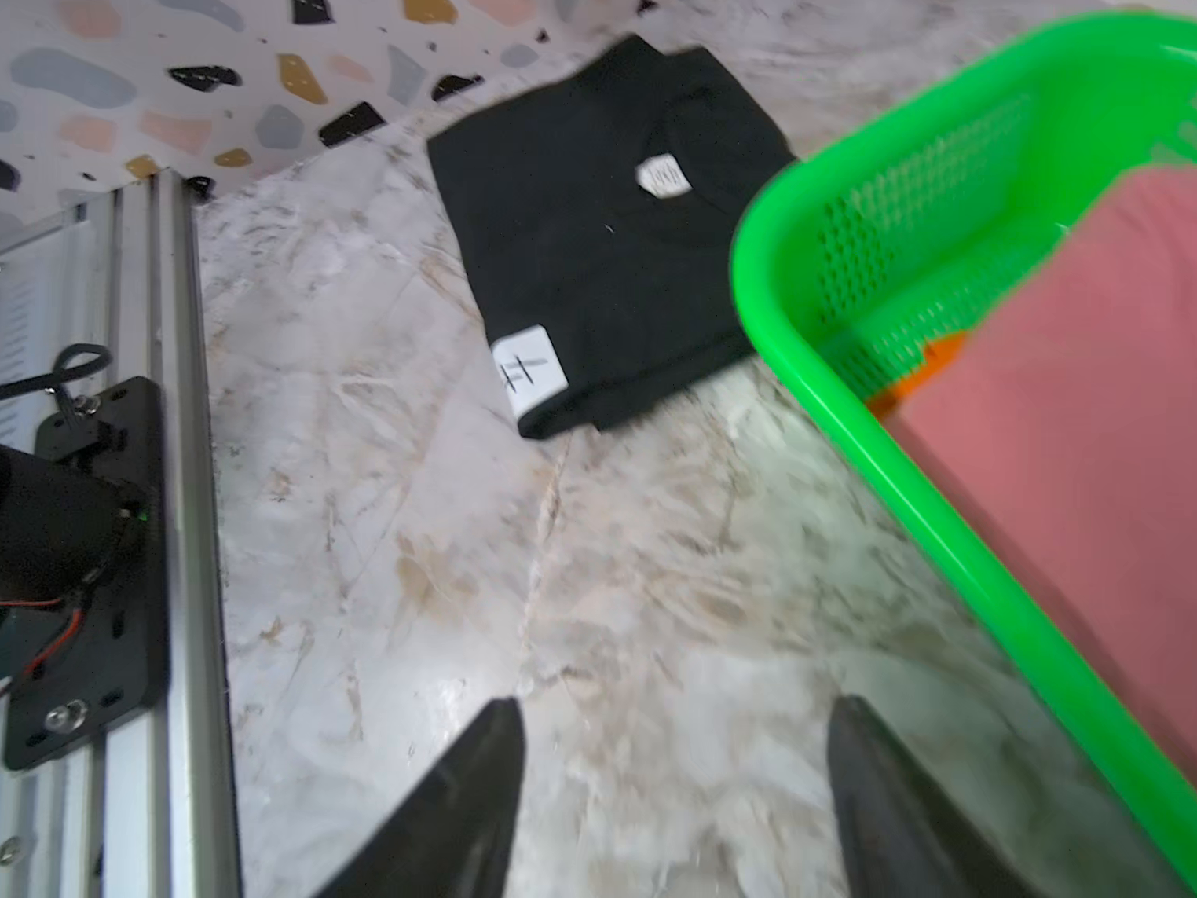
The basket located at (885, 241) or the cloth located at (597, 261): which one is farther away from the camera? Answer in JSON. -> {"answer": "cloth"}
The cloth located at (597, 261) less wide than 30 cm? Answer in JSON. -> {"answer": true}
Judging from the image, how far is the cloth located at (597, 261) from the basket located at (885, 241) in centimetres? Answer in JSON. -> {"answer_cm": 17.3}
